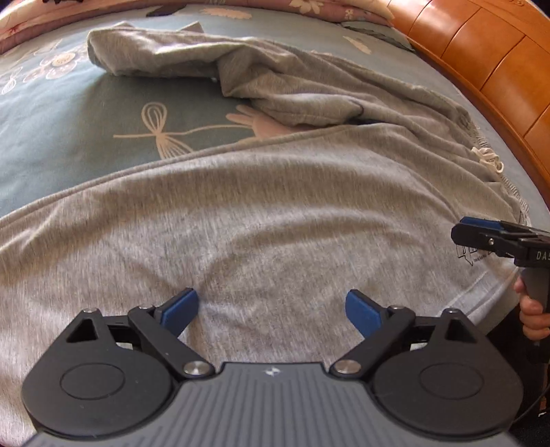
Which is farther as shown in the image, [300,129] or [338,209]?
[300,129]

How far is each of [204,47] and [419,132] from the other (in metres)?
0.291

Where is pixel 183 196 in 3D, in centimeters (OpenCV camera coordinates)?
(-6.7, -2.8, 18.5)

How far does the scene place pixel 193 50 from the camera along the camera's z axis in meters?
0.210

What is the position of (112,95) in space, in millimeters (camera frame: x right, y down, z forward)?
(-194, -167, 234)

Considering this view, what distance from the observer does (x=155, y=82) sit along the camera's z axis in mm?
261

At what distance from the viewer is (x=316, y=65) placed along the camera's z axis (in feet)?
1.058

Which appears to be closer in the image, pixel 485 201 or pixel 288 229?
pixel 288 229

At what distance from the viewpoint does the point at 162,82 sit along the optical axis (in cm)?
26.3

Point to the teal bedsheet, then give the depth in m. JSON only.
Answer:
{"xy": [65, 127], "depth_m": 0.195}

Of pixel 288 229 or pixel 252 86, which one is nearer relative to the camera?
pixel 288 229

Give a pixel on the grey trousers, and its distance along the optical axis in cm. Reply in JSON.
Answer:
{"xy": [261, 220], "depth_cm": 19.1}

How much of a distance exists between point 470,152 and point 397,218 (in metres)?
0.283

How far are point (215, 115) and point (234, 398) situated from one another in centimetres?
26.5

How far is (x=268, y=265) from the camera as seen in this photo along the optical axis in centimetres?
17.5

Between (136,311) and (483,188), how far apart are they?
1.465ft

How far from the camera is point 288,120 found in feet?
0.854

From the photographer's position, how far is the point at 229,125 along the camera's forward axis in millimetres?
245

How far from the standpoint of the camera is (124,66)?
20.5 cm
